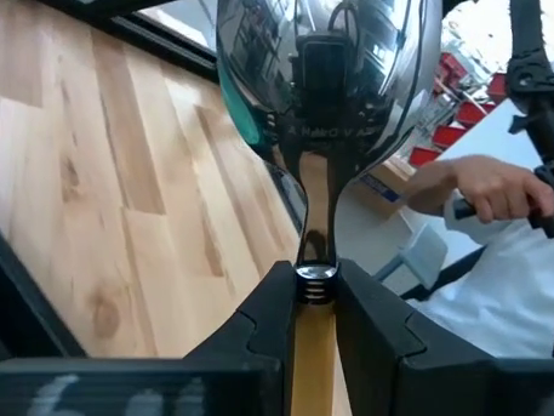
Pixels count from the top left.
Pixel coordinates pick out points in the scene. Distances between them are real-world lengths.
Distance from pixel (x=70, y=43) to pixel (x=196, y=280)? 12.6 in.
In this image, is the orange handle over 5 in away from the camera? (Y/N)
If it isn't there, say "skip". N.
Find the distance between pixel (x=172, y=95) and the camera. 20.6 in.
